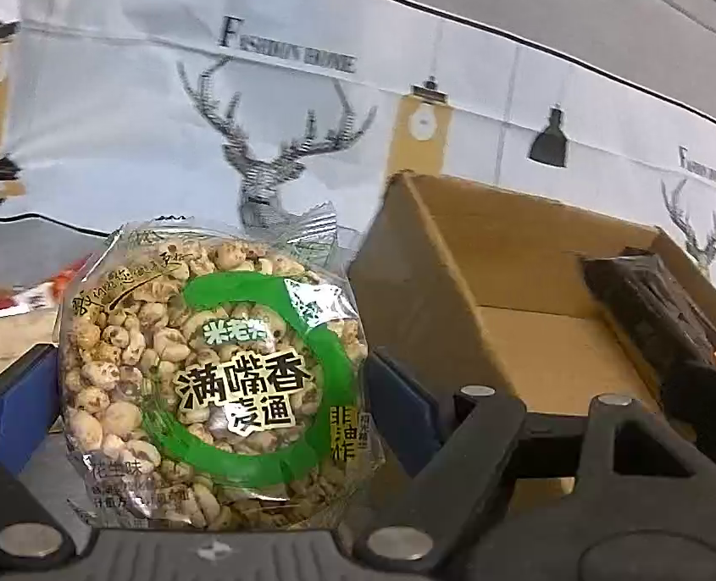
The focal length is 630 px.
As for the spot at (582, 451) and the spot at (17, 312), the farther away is the spot at (17, 312).
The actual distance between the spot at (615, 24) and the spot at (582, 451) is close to 74.3 cm.
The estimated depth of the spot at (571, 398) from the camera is 46.8 cm.
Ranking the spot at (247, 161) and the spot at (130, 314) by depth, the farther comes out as the spot at (247, 161).
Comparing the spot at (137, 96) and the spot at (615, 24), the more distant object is the spot at (615, 24).
